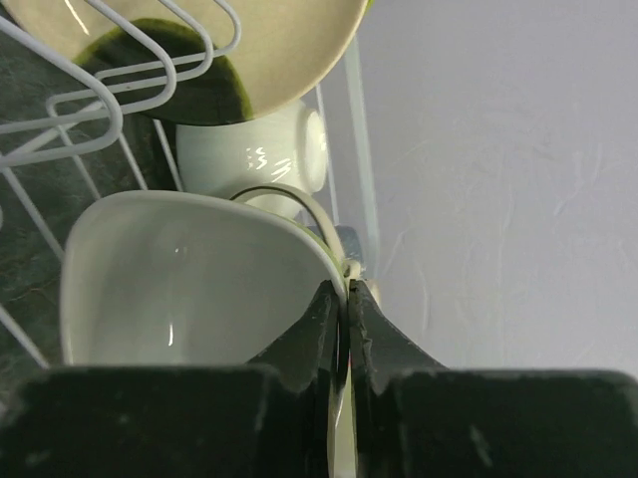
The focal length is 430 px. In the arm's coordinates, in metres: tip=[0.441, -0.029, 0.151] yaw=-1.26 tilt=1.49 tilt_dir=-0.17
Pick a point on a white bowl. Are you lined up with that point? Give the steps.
White bowl: pixel (193, 271)
Spot straight below the gripper: (137, 291)
Error right in the picture: about 0.006 m
Error up in the picture: about 0.009 m
Picture right, in the arm's axes = (cos(yaw), sin(yaw)) = (cos(-1.26), sin(-1.26)) = (0.306, -0.952)
Picture up, in the arm's axes = (-sin(yaw), cos(yaw)) = (0.952, 0.306)
Move = error right * picture right + error up * picture up = 0.006 * (0.306, -0.952) + 0.009 * (0.952, 0.306) = (0.010, -0.003) m
Goal = tip + move = (0.441, -0.029) + (0.010, -0.003) = (0.451, -0.032) m
Length of the move = sqrt(0.010^2 + (-0.003)^2) = 0.010 m
Lined up (within 0.02 m)? 0.010 < 0.02, so yes
